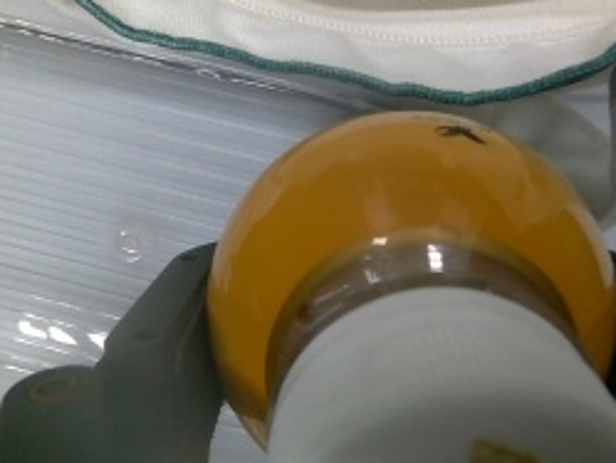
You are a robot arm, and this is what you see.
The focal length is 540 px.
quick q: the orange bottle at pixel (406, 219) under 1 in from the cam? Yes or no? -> no
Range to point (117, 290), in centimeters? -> roughly 23.6 cm
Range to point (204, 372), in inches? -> roughly 3.4 in
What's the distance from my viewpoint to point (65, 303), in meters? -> roughly 0.243 m
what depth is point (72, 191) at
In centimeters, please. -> roughly 22.8 cm
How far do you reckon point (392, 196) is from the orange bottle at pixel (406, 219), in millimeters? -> roughly 4 mm
